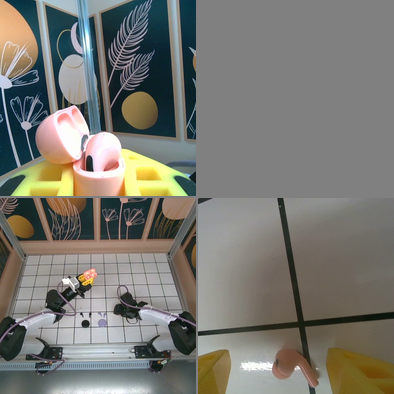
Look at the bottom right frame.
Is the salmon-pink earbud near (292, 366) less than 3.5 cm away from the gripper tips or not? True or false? true
